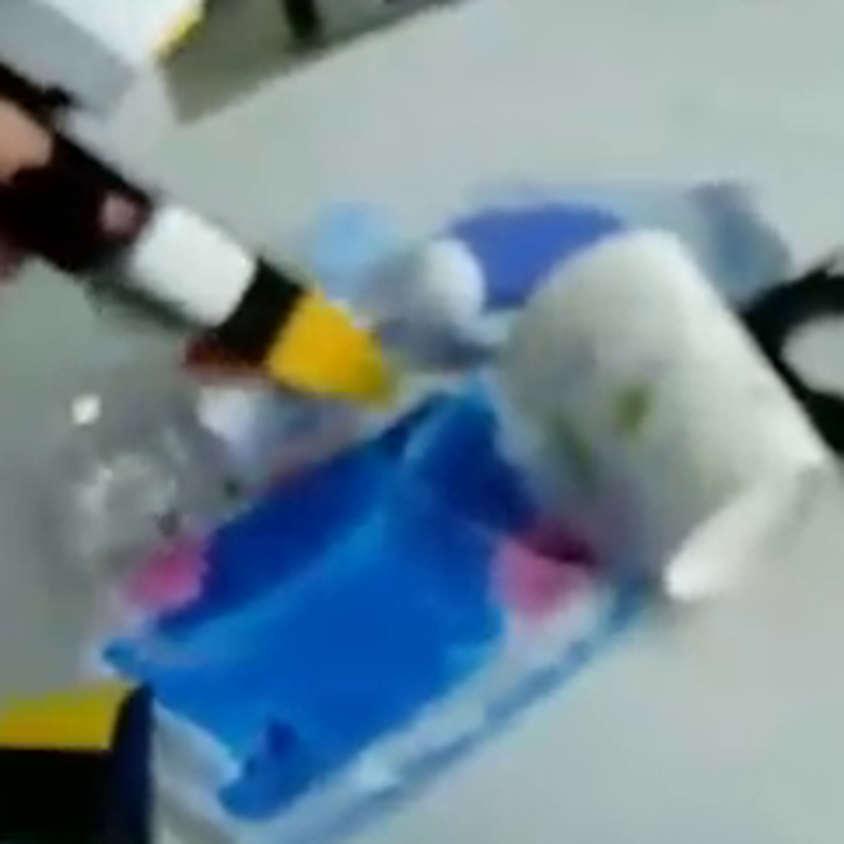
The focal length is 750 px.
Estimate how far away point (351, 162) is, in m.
0.471
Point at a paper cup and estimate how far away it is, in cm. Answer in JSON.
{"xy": [677, 446], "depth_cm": 16.9}
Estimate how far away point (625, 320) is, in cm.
18.9
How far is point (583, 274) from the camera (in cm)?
19.9
